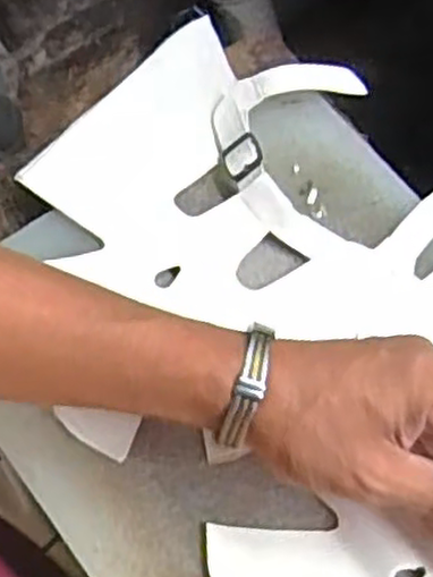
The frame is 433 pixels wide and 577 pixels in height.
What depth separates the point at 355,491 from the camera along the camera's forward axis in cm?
34.1

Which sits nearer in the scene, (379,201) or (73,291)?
(73,291)

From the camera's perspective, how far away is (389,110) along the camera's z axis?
47.89 inches

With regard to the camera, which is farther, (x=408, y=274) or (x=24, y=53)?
(x=24, y=53)

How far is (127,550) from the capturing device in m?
0.403

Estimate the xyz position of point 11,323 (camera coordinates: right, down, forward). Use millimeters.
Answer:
(-83, 14, 330)

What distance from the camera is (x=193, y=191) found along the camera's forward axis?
0.483 metres

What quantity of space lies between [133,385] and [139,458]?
0.293ft

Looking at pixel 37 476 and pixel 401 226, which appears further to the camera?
pixel 401 226

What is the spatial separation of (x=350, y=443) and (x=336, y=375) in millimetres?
30

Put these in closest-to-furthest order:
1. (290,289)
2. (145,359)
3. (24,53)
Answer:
(145,359) → (290,289) → (24,53)

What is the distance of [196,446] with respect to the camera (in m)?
0.426

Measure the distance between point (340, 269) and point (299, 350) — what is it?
107mm

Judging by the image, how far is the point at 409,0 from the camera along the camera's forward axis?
3.478ft

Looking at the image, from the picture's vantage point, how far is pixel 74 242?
46.9cm

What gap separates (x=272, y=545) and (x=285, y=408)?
0.099 meters

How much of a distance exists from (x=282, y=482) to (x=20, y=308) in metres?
0.171

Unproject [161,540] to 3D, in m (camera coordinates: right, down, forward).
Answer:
(-0.028, 0.127, 0.405)

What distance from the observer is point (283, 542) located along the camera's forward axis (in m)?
0.404

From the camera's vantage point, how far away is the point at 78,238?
1.538 ft

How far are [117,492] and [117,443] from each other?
2.5cm

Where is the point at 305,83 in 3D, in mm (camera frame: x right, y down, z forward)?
(56, -128, 507)

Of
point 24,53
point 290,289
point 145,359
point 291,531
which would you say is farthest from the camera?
point 24,53
